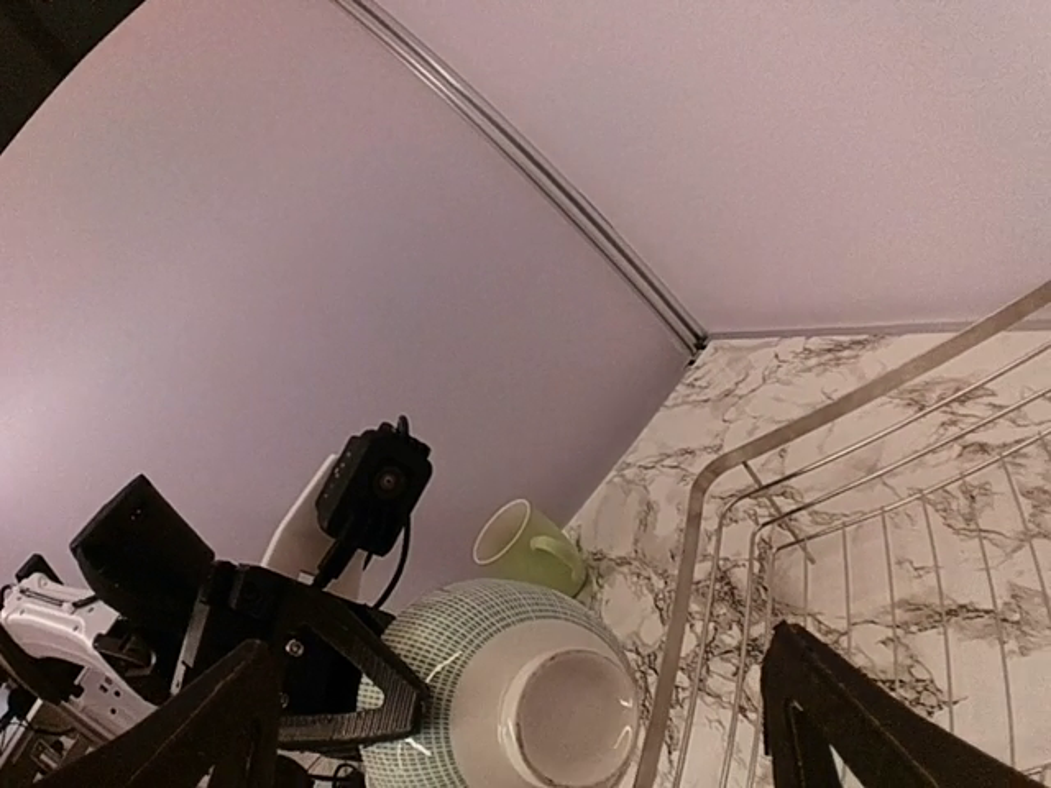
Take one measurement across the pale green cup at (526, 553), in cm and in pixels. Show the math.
True size ~ 12.1 cm
Edges: (487, 521), (576, 595)
Apparent size = sqrt((576 - 487)**2 + (595 - 521)**2) = 116 px
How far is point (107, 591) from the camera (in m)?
0.22
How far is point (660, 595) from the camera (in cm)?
46.5
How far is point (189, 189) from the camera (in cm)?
60.4
